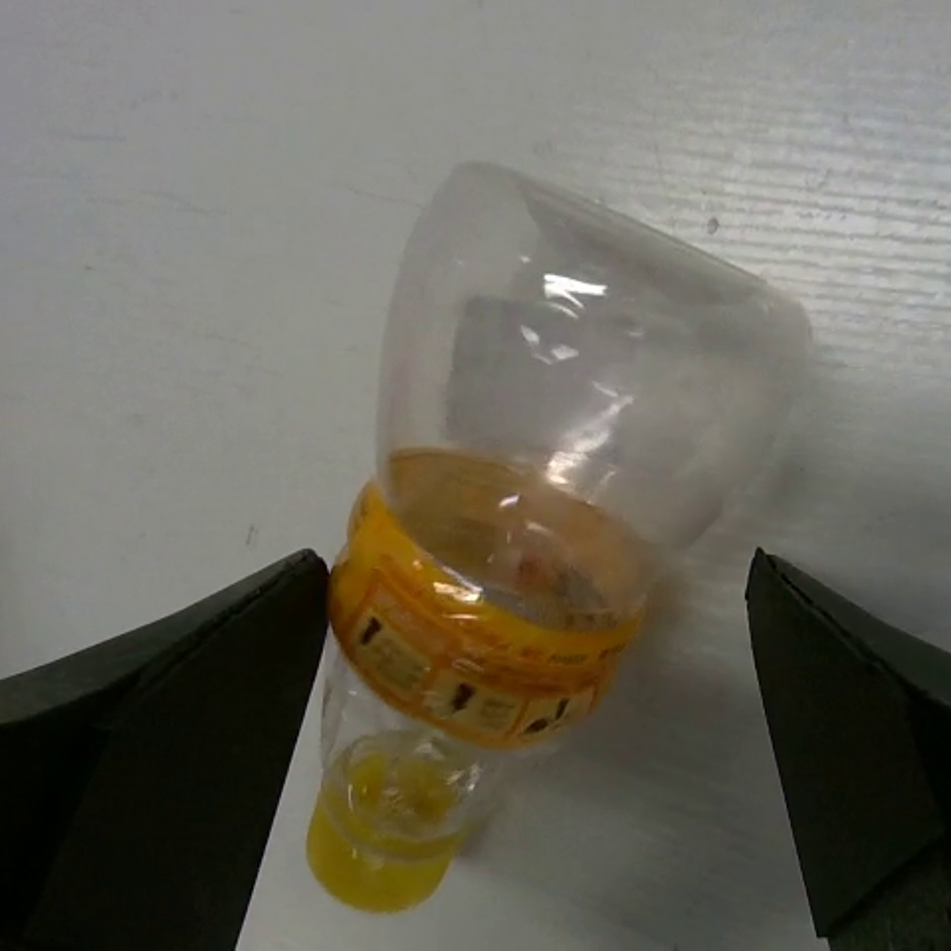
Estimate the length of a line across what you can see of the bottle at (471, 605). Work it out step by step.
True size ~ 15.0 cm
Edge pixels: (338, 896), (645, 226)
Size in the image = sqrt((645 - 338)**2 + (896 - 226)**2) = 737 px
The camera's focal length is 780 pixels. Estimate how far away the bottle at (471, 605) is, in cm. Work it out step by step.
Depth = focal length * true size / size in the image = 780 * 15.0 / 737 = 15.9 cm
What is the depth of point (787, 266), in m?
0.150
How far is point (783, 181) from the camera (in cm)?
14.9
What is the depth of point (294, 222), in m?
0.188
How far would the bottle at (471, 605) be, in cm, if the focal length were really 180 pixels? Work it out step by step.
Depth = focal length * true size / size in the image = 180 * 15.0 / 737 = 3.7 cm
